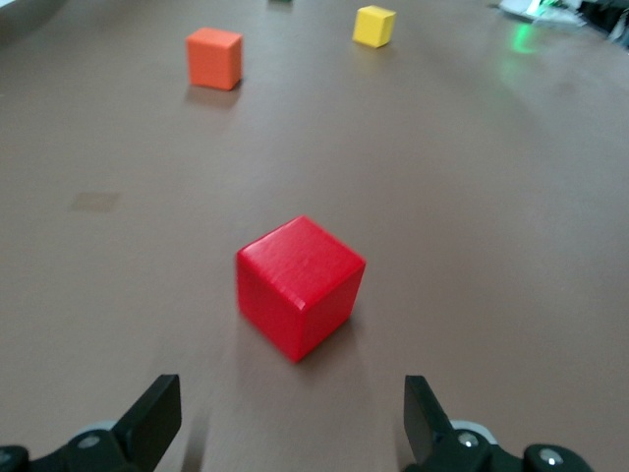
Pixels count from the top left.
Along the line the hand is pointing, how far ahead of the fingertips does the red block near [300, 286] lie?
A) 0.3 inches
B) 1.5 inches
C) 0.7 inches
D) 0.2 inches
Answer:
C
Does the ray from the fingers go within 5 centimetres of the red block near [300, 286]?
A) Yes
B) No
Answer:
A
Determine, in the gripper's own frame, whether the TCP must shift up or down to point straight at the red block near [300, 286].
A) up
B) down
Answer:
A
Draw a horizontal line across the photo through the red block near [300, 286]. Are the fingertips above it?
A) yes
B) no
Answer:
B
